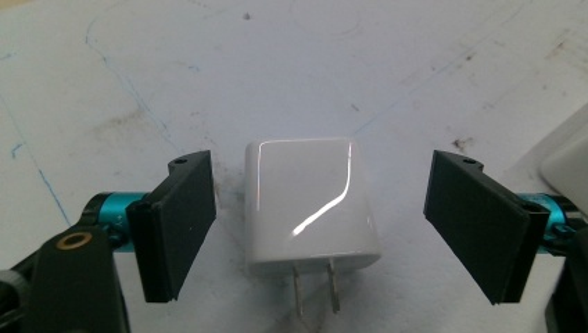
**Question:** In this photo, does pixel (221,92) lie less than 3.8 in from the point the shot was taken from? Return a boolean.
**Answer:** false

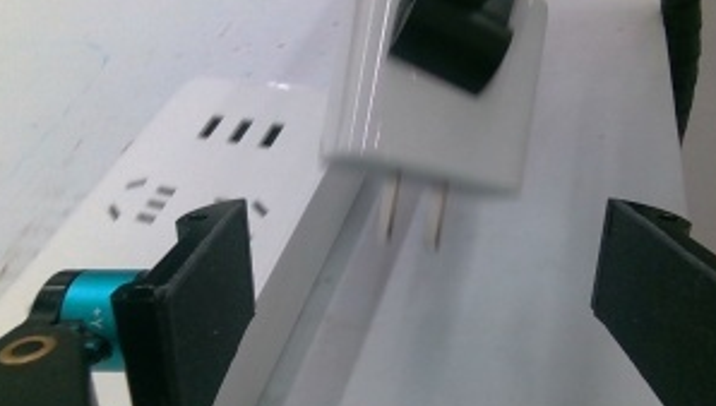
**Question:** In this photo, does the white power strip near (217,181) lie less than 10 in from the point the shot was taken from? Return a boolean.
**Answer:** true

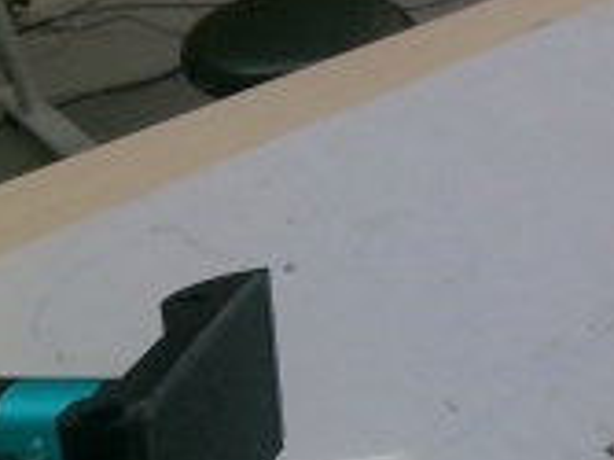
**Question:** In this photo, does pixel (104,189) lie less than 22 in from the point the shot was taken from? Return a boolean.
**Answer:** true

